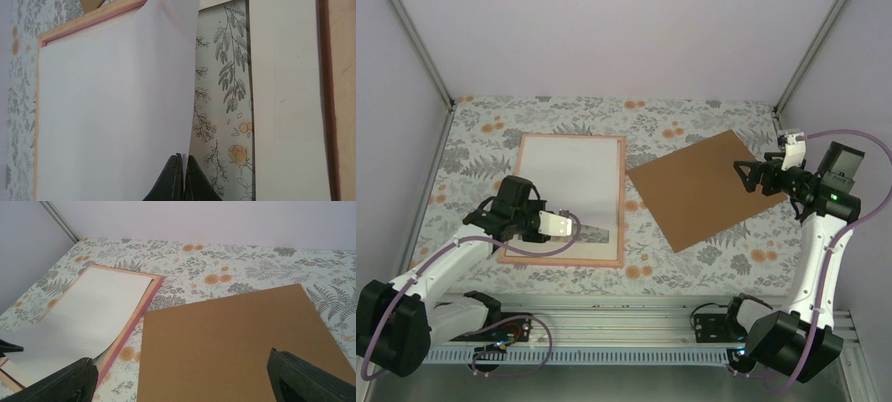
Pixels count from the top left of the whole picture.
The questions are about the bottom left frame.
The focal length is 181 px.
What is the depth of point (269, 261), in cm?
50.6
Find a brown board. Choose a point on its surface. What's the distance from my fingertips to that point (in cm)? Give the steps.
Where the fingertips would meet: at (182, 367), depth ≈ 9.5 cm
Brown board: at (235, 335), depth ≈ 40.2 cm
Ahead = object depth - fingertip depth = 40.2 - 9.5 = 30.7 cm
Right of the fingertips ≈ 12.4 cm
Down from the fingertips ≈ 3.8 cm
Distance = √(ahead² + right² + down²) = √(30.7² + 12.4² + 3.8²) = 33.3 cm
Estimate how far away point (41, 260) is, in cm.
81.3
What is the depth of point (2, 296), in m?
0.72
